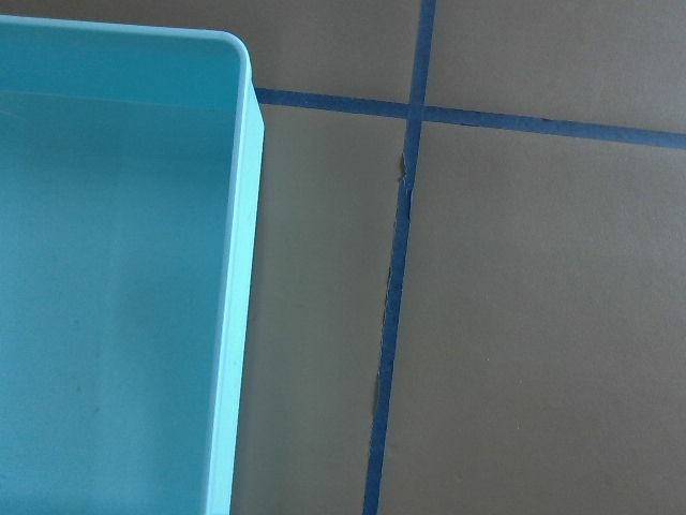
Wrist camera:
Camera distance of the spot at pixel 396,121 in inches? Reply in plain English.
About 13.3 inches.
What depth would a depth sensor at the camera report for the spot at pixel 612,243 in inches? Reply in plain English.
Roughly 13.3 inches from the viewpoint.
Distance of the spot at pixel 112,104 from the lens in inches? Reply in plain English.
13.2 inches.
I need to know if the spot at pixel 656,385 is closer than 30 inches to the camera.
Yes
please estimate depth for the spot at pixel 543,355
I need it in inches. Reply in plain English.
13.3 inches from the camera.
For this image, determine the depth of the spot at pixel 480,72. I need it in inches. Reply in plain English.
Maybe 13.3 inches.
In this picture, how far from the camera is the spot at pixel 671,433 in inches? Reply in plain English.
Roughly 13.4 inches.
